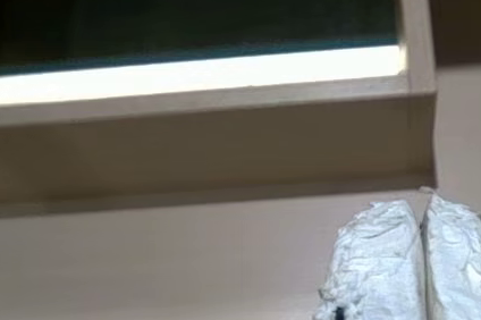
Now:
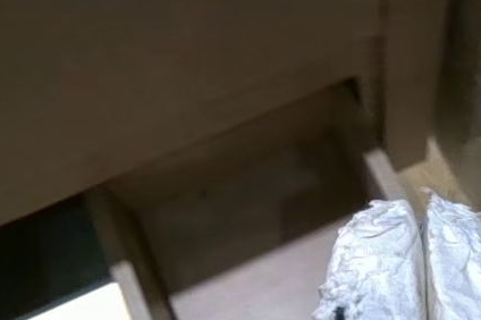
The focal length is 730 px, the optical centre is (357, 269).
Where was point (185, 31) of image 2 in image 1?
out of view
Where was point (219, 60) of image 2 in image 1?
out of view
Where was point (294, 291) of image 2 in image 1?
out of view
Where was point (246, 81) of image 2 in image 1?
out of view
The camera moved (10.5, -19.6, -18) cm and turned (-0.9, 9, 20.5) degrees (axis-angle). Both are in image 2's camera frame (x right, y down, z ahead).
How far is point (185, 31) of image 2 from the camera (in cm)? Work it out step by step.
Same point in image 1: out of view, so can't triangulate
Depth ≈ 51.8 cm
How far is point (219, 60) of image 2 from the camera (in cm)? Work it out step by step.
Same point in image 1: out of view, so can't triangulate
Depth ≈ 57.0 cm
